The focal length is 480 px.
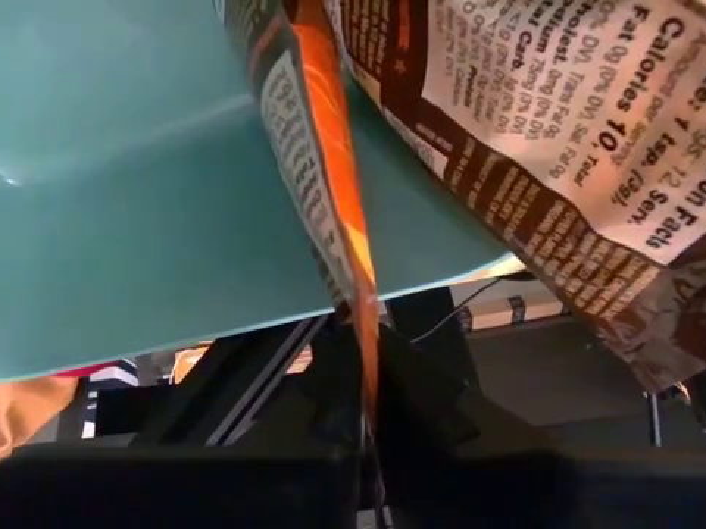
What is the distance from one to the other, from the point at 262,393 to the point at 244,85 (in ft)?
0.350

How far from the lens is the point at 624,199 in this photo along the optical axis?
93 millimetres

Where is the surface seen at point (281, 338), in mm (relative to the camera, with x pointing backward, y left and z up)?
(-167, 25, -26)

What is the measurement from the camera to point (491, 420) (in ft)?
0.212

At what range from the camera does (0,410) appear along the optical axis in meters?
0.745

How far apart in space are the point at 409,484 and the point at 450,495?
0.017m

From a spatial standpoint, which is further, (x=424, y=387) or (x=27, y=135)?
(x=27, y=135)

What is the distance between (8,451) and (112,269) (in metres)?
0.840

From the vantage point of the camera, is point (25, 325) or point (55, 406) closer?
point (25, 325)

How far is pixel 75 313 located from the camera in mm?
163

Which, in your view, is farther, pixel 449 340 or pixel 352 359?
pixel 449 340

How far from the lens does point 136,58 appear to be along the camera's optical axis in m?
0.144

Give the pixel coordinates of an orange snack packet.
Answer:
(537, 132)

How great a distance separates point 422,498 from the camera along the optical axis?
7.1cm

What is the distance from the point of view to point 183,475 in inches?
1.33

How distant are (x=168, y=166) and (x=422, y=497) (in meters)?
0.147

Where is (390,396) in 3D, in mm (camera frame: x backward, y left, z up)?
(-85, -6, -23)

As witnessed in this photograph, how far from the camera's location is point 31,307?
167 mm
